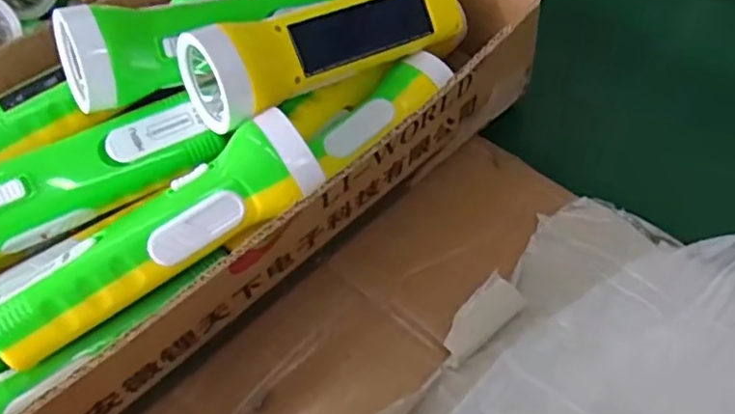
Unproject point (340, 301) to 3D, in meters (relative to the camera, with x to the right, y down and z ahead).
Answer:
(-0.015, 0.053, 0.369)

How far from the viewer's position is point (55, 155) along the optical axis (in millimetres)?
339

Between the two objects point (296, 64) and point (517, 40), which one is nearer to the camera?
point (296, 64)

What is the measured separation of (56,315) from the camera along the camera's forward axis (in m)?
0.294

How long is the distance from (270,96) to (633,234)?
0.217 m

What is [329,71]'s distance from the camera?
356 mm

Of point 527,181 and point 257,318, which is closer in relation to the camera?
point 257,318

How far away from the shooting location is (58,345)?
304mm

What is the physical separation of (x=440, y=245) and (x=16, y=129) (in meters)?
0.241

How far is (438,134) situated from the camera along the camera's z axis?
383 mm

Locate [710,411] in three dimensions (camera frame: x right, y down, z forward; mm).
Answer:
(164, 98, 312)

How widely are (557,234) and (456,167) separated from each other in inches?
3.00

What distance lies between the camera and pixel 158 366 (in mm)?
315

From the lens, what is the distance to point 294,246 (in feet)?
1.108

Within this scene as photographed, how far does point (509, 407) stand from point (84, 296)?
0.684ft

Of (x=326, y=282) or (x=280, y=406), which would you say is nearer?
(x=280, y=406)

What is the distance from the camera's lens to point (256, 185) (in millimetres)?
316

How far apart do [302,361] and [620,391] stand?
0.538 ft

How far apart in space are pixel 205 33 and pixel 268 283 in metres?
0.129

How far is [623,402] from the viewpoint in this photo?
1.060ft

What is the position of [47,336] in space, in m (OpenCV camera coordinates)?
(-0.143, 0.058, 0.298)
